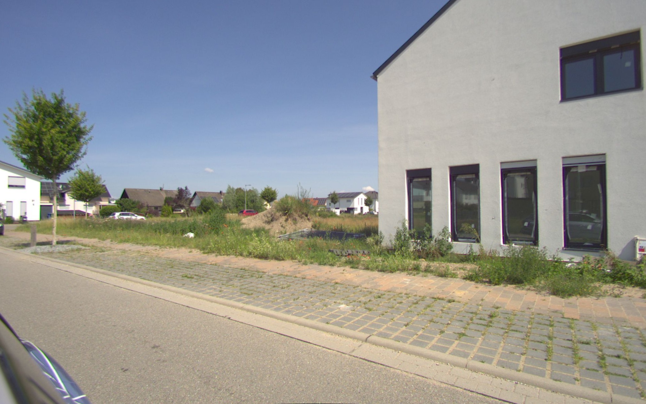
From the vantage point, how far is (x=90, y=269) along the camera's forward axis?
7.91m

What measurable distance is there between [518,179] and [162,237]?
14.7m

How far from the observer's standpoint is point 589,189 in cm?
1170

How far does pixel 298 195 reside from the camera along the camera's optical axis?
17602 mm

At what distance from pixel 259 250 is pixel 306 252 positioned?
1.34 metres

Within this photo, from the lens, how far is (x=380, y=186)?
11.6m

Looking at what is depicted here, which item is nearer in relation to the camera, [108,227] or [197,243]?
[197,243]

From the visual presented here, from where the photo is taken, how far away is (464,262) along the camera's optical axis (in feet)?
30.0

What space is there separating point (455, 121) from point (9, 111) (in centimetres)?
1560

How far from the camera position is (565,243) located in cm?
844

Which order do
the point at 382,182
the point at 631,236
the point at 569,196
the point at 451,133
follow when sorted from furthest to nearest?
the point at 382,182 → the point at 451,133 → the point at 569,196 → the point at 631,236

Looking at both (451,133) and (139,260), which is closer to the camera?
(139,260)

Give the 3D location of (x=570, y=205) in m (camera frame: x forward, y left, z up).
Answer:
(8.62, -6.49, -0.12)

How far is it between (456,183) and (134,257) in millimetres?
10062

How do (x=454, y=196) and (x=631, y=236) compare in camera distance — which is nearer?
(x=631, y=236)

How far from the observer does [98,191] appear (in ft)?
127

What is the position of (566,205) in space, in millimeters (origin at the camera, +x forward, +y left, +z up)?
(8522, -6306, -117)

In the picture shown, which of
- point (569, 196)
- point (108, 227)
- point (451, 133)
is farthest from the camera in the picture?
point (108, 227)

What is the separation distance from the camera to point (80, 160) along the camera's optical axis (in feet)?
42.2

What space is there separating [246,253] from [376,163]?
534 cm

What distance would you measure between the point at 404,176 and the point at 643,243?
5928 mm

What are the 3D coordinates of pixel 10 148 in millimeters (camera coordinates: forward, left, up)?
(11783, 10787, 1781)

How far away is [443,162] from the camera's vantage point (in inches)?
406
